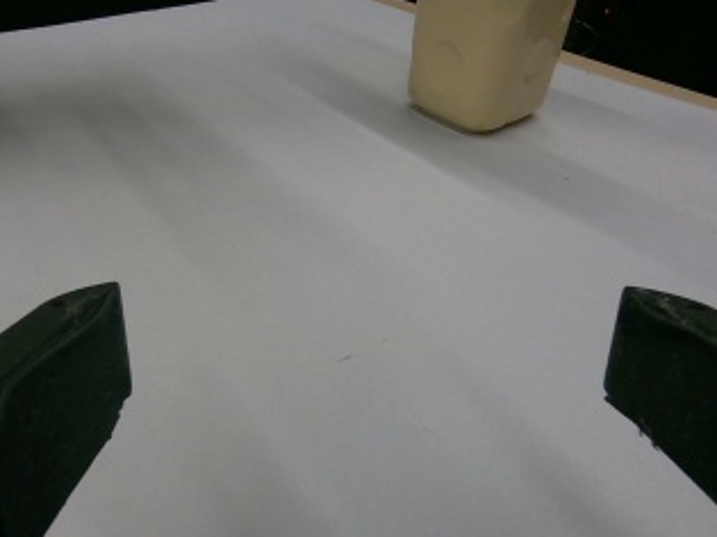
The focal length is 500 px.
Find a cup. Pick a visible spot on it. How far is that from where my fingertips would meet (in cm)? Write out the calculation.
Where the fingertips would meet: pixel (363, 299), depth ~ 11.2 cm
Cup: pixel (488, 58), depth ~ 30.8 cm
Ahead = object depth - fingertip depth = 30.8 - 11.2 = 19.6 cm
Right of the fingertips ~ 9.3 cm
Down from the fingertips ~ -13.9 cm
Straight-line distance = sqrt(ahead**2 + right**2 + down**2) = sqrt(19.6**2 + 9.3**2 + (-13.9)**2) = 25.8 cm
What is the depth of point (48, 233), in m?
0.262
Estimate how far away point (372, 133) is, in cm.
34.9
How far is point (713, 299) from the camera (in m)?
0.225
